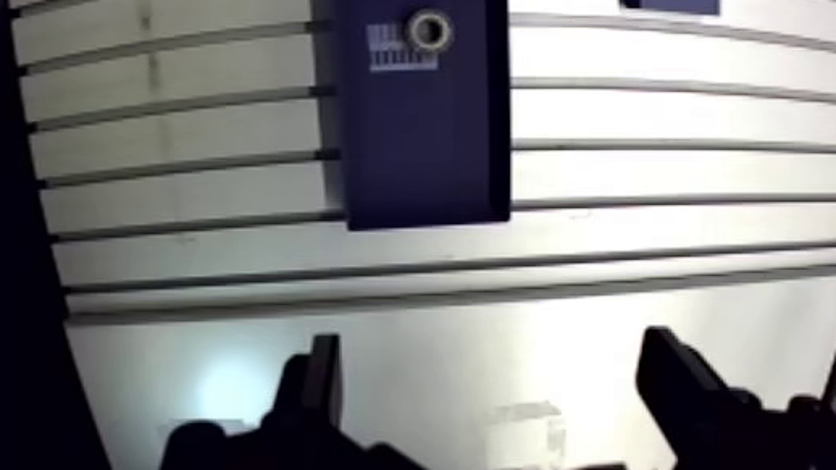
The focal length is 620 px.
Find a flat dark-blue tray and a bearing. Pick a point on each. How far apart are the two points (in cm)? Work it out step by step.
Flat dark-blue tray: at (422, 151), depth ≈ 46.9 cm
Bearing: at (430, 31), depth ≈ 43.0 cm
Gap across the image ≈ 8.4 cm
Depth gap = 46.9 - 43.0 = 3.9 cm
Distance = sqrt(gap across the image^2 + depth gap^2) = sqrt(8.4^2 + 3.9^2) = 9.3 cm
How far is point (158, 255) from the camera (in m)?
0.500
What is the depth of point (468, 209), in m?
0.489
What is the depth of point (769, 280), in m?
0.522
